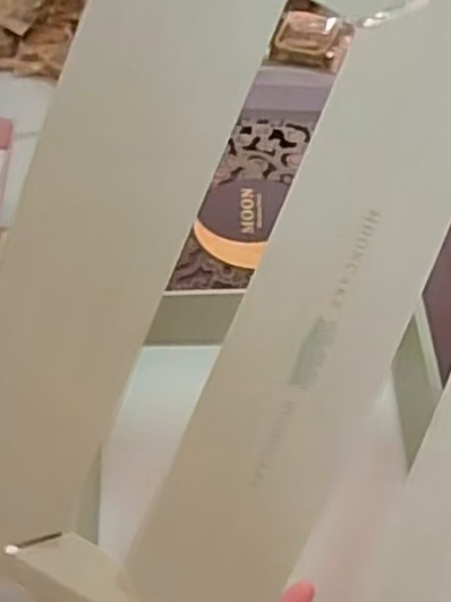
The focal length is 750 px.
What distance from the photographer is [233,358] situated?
369 mm

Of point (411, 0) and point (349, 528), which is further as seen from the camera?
point (349, 528)

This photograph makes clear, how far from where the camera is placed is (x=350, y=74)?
0.373 metres

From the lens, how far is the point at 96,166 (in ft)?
1.185

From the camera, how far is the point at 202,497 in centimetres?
37.6

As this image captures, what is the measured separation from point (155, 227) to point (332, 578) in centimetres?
22.1

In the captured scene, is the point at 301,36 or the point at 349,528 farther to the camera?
the point at 349,528

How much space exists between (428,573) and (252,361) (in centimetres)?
14.8

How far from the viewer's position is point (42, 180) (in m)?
0.360

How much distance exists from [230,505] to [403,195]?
6.86 inches

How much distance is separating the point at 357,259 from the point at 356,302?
2.1cm

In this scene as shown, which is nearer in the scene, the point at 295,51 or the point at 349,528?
the point at 295,51

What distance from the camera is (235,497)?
376 mm

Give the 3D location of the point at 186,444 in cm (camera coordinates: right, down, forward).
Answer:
(-2.0, 7.4, 37.5)

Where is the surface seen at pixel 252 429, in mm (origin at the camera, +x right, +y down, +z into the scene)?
(13, 65, 373)

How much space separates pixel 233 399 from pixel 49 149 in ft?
0.489

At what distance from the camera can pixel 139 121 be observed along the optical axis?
0.362 m

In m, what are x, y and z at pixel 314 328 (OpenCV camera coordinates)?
(0.042, 0.014, 0.371)

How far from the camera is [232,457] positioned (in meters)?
0.373

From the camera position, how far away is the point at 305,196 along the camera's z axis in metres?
0.371

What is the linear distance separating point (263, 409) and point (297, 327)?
4.4 cm
